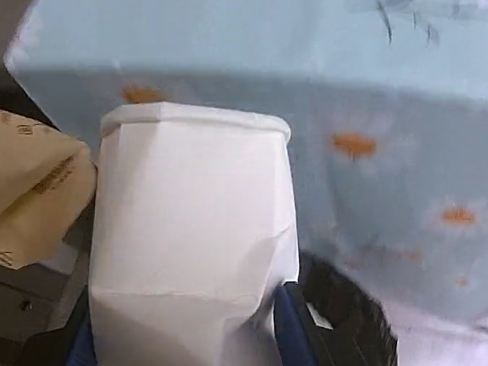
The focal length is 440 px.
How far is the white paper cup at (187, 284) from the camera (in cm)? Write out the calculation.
Actual span ~ 4.8 cm
Opposite edges: (88, 285), (281, 284)
Span in the image = sqrt((281 - 88)**2 + (285 - 284)**2) = 193 px
Distance = focal length * actual span / span in the image = 440 * 4.8 / 193 = 10.9 cm
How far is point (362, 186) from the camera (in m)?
0.230
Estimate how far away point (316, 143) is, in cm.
20.3
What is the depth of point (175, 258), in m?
0.099
